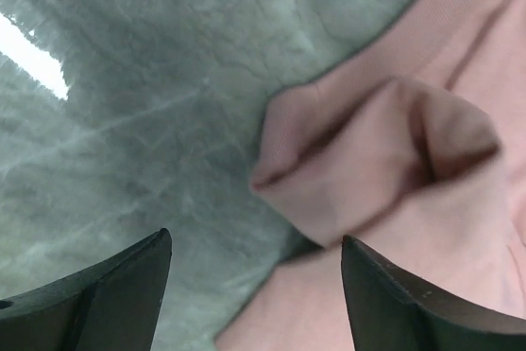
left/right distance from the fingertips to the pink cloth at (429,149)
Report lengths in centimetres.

7.4 cm to the right or so.

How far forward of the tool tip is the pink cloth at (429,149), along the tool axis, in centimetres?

The pink cloth at (429,149) is 3.7 cm ahead.

